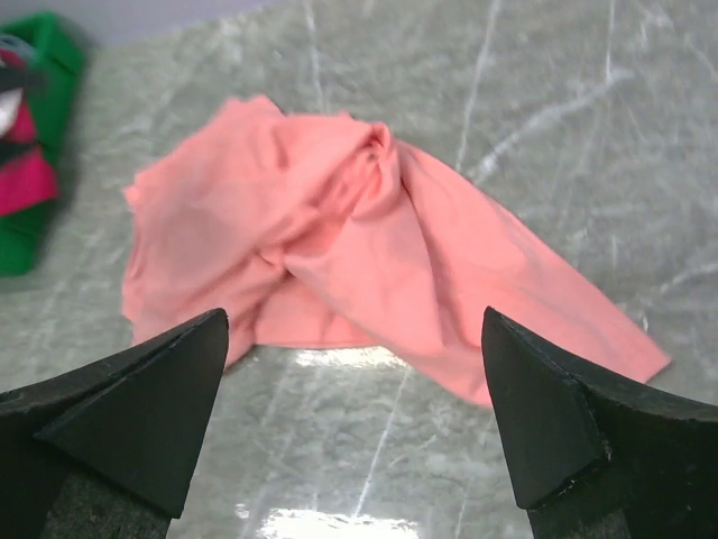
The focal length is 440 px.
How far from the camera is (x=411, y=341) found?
13.16 inches

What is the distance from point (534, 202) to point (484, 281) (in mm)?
83

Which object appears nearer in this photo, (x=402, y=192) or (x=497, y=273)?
(x=497, y=273)

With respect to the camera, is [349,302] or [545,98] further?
[545,98]

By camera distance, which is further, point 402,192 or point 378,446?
point 402,192

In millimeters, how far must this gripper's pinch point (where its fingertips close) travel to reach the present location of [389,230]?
232

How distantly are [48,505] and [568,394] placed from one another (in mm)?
91

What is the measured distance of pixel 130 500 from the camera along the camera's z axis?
0.090 metres

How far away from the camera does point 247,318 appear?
0.416 m

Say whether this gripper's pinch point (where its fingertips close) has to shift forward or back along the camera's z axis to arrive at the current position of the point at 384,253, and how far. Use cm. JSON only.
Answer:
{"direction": "forward", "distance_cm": 20.7}

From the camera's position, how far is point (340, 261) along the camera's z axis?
35.0 cm

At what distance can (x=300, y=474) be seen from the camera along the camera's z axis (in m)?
0.371

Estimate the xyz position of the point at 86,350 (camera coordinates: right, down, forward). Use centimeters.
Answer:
(-30.5, 9.1, 47.5)

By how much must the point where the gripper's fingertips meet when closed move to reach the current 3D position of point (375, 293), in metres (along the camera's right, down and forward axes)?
(0.011, 0.002, 0.197)

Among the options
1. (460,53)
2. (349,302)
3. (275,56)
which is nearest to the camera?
(349,302)

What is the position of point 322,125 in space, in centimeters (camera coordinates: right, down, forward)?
(-4.5, -14.1, 44.0)

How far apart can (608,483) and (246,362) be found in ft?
1.256

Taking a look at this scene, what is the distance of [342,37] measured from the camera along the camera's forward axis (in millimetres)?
507

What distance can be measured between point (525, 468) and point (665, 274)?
30.3cm

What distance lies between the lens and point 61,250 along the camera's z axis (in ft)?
1.747

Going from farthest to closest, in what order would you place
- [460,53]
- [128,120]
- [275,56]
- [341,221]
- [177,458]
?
[128,120] → [275,56] → [460,53] → [341,221] → [177,458]

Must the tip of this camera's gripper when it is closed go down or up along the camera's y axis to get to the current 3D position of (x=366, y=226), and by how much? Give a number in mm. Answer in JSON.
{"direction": "up", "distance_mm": 52}

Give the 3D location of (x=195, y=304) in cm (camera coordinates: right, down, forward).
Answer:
(-16.9, 3.7, 43.3)

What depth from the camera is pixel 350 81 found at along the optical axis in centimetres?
48.4

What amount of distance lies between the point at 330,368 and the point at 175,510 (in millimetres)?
283

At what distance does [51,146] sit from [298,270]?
435 millimetres

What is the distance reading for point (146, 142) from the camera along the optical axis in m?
0.547
